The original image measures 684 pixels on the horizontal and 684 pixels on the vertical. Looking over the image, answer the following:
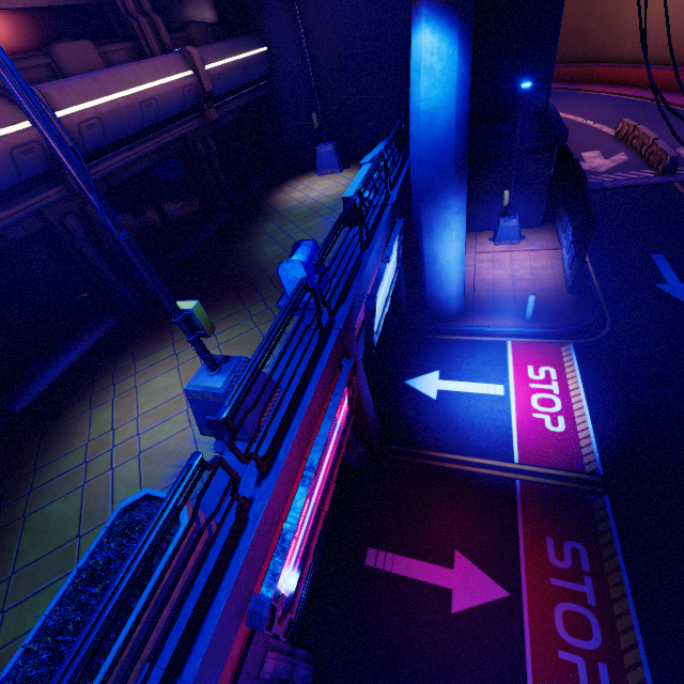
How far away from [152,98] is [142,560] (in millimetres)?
9819

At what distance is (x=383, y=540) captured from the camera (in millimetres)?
7953

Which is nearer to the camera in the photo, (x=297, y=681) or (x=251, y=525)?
(x=251, y=525)

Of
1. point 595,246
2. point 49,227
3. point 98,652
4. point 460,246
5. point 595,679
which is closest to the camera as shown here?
point 98,652

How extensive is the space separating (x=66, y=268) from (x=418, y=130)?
9353 mm

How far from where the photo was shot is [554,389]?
9766 mm

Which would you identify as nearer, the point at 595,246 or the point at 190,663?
the point at 190,663

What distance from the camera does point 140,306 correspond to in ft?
29.3

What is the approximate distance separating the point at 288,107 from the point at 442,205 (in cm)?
859

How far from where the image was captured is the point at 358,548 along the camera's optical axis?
794 centimetres

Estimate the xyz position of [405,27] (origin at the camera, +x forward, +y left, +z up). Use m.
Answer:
(12.51, -2.33, 11.51)

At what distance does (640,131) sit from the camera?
63.0 feet

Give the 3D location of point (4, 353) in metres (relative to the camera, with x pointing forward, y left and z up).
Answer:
(6.84, 6.75, -0.22)

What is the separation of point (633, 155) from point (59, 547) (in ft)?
91.7

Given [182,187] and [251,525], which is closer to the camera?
[251,525]

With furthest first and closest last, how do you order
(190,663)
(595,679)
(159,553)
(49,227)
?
(49,227), (595,679), (159,553), (190,663)

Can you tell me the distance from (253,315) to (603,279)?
497 inches

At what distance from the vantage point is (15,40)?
6793 millimetres

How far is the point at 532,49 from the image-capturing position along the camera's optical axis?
1190 cm

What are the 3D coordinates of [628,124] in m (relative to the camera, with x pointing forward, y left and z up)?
(20.23, -16.98, 12.87)

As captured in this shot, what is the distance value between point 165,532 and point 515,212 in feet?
56.5

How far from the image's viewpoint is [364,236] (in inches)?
337

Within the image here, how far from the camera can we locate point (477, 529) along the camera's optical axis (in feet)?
25.2
